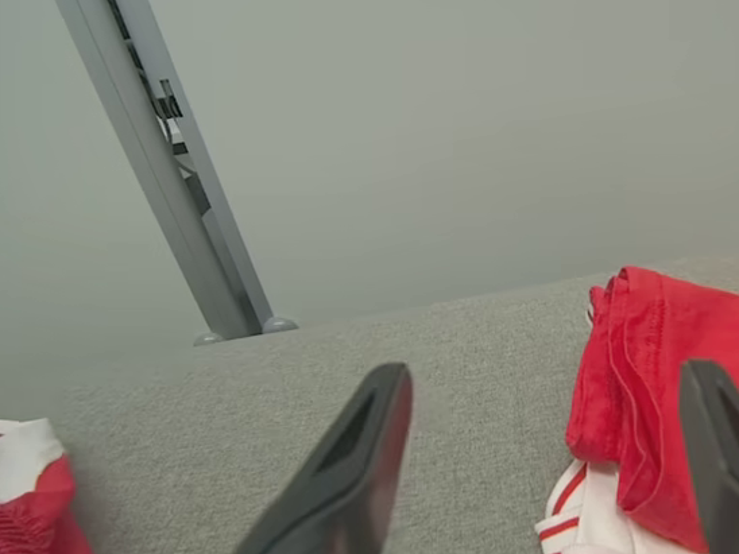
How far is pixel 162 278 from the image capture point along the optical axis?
752 mm

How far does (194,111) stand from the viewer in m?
0.680

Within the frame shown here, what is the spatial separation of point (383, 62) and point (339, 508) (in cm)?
59.3

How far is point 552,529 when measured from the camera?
0.714 ft

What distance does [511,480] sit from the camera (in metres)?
0.255

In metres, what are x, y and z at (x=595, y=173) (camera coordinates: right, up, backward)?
(0.218, 0.104, -0.633)

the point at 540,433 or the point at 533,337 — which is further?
the point at 533,337

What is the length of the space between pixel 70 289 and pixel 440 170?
1.306ft

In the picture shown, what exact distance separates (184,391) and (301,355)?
0.064m

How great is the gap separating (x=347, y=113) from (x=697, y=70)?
32.7 centimetres

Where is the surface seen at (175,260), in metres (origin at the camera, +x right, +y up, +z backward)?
(-0.189, 0.015, -0.743)

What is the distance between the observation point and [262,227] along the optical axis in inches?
28.38

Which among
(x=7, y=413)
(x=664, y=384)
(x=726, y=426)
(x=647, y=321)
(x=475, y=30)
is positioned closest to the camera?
(x=726, y=426)

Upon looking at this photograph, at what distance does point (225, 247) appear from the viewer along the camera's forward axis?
2.436ft

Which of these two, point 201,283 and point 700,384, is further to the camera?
point 201,283

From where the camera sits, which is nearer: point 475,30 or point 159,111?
point 475,30

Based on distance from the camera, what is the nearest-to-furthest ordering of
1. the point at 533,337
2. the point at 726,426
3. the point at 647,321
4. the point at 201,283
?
1. the point at 726,426
2. the point at 647,321
3. the point at 533,337
4. the point at 201,283

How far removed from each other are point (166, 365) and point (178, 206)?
306 mm

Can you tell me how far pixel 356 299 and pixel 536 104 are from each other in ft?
0.908

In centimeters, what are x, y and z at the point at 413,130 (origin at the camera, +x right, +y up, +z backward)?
(4.2, 13.9, -65.0)

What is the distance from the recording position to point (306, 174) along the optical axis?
0.687 m

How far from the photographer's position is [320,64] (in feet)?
2.101

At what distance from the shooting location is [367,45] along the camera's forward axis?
0.625m
